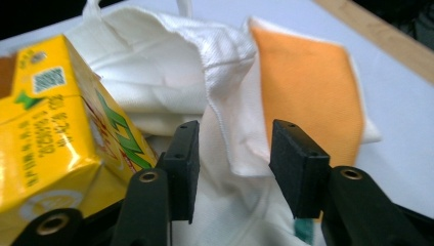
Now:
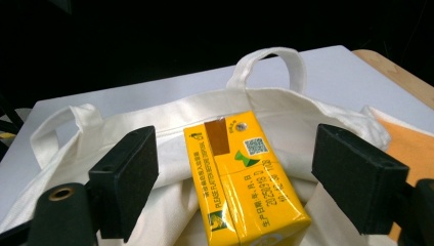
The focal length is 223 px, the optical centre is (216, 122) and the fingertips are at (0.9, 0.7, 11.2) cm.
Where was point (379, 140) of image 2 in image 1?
[230, 53]
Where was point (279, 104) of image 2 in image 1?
[144, 28]
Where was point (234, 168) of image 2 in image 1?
[11, 114]
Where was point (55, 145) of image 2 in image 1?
out of view
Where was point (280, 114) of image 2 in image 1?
[156, 43]
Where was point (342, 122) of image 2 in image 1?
[183, 36]
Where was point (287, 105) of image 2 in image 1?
[151, 28]
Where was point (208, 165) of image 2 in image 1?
out of view
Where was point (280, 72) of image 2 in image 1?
out of view
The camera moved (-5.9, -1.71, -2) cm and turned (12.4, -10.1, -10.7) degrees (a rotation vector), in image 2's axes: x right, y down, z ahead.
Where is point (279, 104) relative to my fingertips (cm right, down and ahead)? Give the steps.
Same point in image 1: (144, 28)
Lens distortion: small
With the camera's turn undone = (144, 28) rotated by (-12.4, 10.1, 10.7) degrees = (201, 76)
Disparity in x = 201 - 279 = -78 px
Pixels from centre = 201 - 216 = -15 px
Depth = (focal length · move right - pixels from centre · move ahead) / disparity = (223 · (-5.9) - (-15) · (-2)) / (-78) = (-1315.7 - 30) / (-78) = -1345.7 / (-78) = 17.3 cm
Right of the camera = (x - centre x) · depth / focal length = (279 - 216) · 17.3 / 223 = 4.9 cm
Down from the camera = (y - centre y) · depth / focal length = (104 - 122) · 17.3 / 223 = -1.4 cm
Offset = (right, down, depth) - fingertips = (4.9, -1.4, 17.3) - (0.9, 0.7, 11.2) = (4.0, -2.1, 6.1) cm
Is that point where the fingertips would close? no
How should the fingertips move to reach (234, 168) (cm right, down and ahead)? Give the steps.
Same point in image 1: (11, 114)
Lens distortion: small
With the camera's turn undone = (11, 114) rotated by (-12.4, 10.1, 10.7) degrees = (74, 130)
Disparity in x = 74 - 234 = -160 px
Pixels from centre = 74 - 216 = -142 px
Depth = (focal length · move right - pixels from centre · move ahead) / disparity = (223 · (-5.9) - (-142) · (-2)) / (-160) = (-1315.7 - 284) / (-160) = -1599.7 / (-160) = 10.0 cm
Right of the camera = (x - centre x) · depth / focal length = (234 - 216) · 10.0 / 223 = 0.8 cm
Down from the camera = (y - centre y) · depth / focal length = (168 - 122) · 10.0 / 223 = 2.1 cm
Offset = (right, down, depth) - fingertips = (0.8, 2.1, 10.0) - (0.9, 0.7, 11.2) = (-0.1, 1.4, -1.2) cm
Is that point where the fingertips would close? yes
